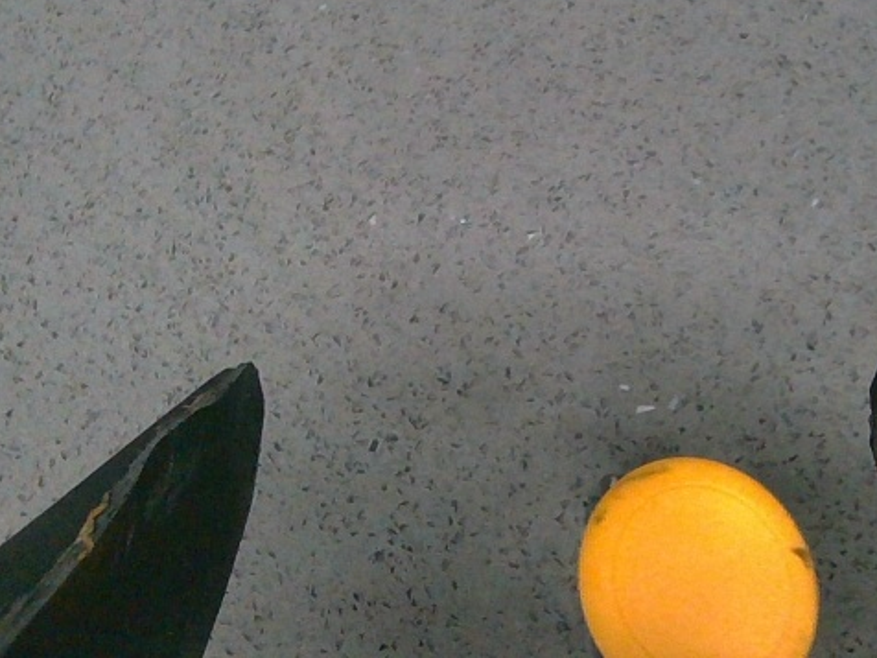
the yellow cap at (x=699, y=561) depth from viewpoint (centimeters):
11.6
the yellow cap at (x=699, y=561) lateral displacement from the jaws (centimeters):
right: 2.4
fingers-to-yellow cap at (x=699, y=561) vertical offset, gripper frame (centimeters):
down: 3.8
